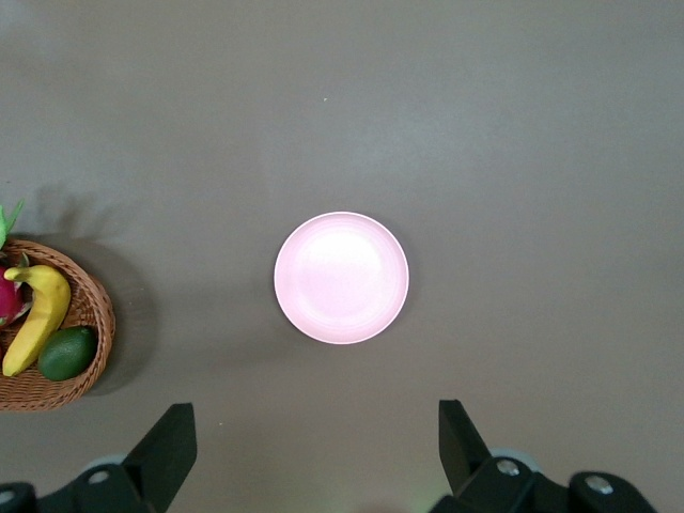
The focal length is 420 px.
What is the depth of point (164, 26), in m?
0.581
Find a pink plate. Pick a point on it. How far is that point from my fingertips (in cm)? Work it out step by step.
Where the fingertips would meet: at (317, 408), depth: about 16.4 cm
Pink plate: at (340, 266), depth: about 61.9 cm
Ahead = object depth - fingertip depth = 61.9 - 16.4 = 45.5 cm
Right of the fingertips: about 0.5 cm
Down from the fingertips: about -4.7 cm
Straight-line distance = sqrt(ahead^2 + right^2 + down^2) = sqrt(45.5^2 + 0.5^2 + (-4.7)^2) = 45.7 cm
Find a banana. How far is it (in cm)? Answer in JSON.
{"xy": [46, 280], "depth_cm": 54.3}
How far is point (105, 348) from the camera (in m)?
0.569
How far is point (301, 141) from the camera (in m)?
0.603
